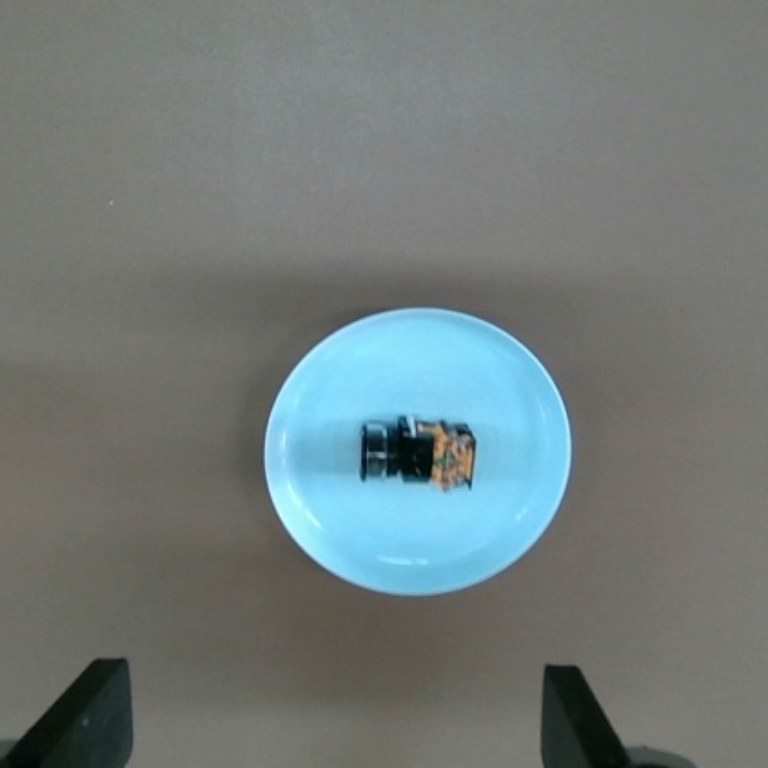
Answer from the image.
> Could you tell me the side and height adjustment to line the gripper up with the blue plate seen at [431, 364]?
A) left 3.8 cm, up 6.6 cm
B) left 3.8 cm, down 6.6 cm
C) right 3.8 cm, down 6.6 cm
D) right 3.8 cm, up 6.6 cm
D) right 3.8 cm, up 6.6 cm
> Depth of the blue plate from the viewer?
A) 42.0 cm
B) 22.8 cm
A) 42.0 cm
